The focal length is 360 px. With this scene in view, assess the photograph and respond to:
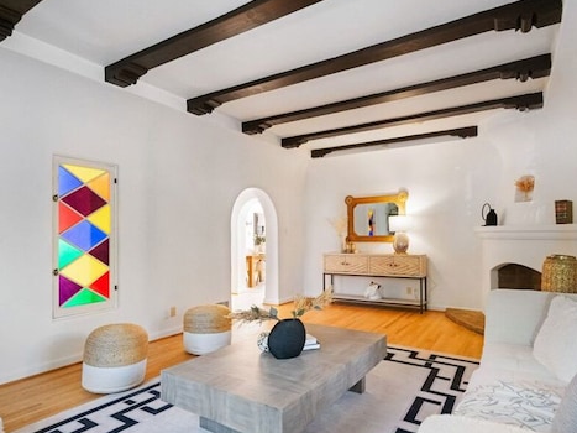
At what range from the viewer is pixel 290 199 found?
637cm

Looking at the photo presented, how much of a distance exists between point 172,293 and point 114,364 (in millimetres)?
1560

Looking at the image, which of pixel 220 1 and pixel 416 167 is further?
pixel 416 167

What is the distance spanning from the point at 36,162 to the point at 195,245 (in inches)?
73.3

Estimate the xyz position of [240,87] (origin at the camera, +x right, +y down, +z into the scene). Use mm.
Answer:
(-515, -1386, 3965)

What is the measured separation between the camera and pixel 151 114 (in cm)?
403

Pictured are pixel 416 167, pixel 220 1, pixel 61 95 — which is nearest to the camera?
pixel 220 1

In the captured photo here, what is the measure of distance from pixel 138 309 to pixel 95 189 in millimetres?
1301

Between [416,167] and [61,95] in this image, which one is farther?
[416,167]

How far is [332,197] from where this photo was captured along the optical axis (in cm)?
648

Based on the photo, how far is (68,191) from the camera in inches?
130

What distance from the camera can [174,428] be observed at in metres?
2.09

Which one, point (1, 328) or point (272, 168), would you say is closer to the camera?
point (1, 328)

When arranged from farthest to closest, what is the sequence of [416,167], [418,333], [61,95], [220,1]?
1. [416,167]
2. [418,333]
3. [61,95]
4. [220,1]

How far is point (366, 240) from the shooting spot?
20.0 ft

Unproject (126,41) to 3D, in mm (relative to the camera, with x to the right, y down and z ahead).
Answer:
(-1353, -1460, 3122)

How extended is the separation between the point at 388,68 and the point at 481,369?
2774 mm

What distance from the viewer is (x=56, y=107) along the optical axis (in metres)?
3.25

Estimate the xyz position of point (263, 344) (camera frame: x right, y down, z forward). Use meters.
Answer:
(-0.16, 0.85, 2.34)

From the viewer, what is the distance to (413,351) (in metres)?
3.42

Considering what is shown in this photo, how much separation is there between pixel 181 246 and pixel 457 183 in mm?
4024

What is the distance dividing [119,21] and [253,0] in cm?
110

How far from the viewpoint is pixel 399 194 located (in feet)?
18.8
